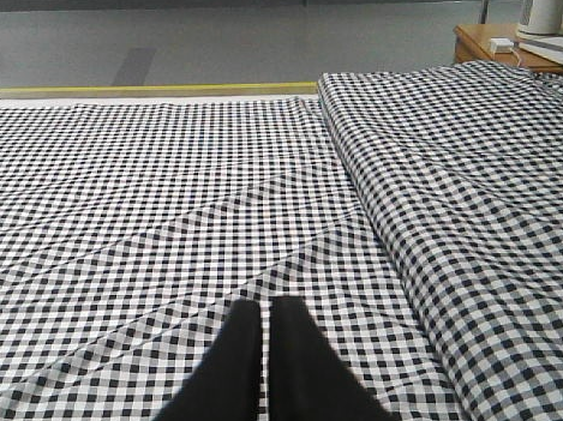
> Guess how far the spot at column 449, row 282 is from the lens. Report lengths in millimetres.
roughly 720 mm
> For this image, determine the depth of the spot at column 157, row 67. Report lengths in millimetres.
roughly 3414 mm
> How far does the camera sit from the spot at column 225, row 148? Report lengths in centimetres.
roughly 123.3 cm
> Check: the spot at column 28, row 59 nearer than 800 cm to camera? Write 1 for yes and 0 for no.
1
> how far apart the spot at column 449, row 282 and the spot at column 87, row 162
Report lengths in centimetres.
roughly 77.4 cm
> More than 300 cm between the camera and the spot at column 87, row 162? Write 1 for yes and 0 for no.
0
